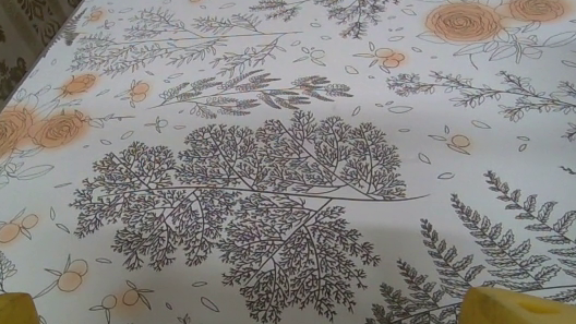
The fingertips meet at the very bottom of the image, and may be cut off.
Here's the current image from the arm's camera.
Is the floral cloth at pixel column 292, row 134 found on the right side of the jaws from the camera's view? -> yes
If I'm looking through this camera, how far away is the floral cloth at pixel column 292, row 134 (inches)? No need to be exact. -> That's 8 inches.
